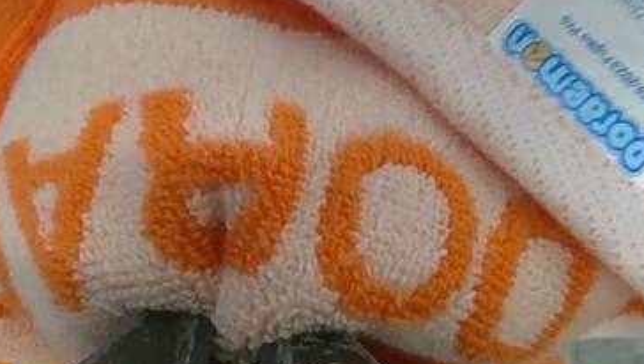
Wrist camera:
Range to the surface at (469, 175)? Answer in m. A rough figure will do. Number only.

0.10

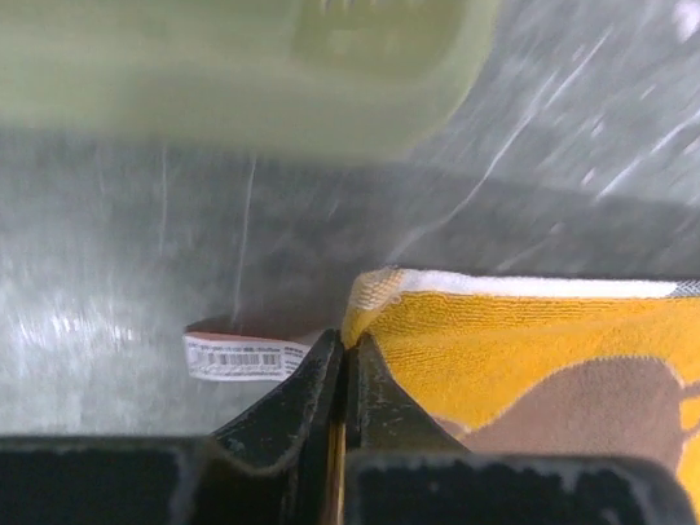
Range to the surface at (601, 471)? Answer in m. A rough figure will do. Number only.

0.03

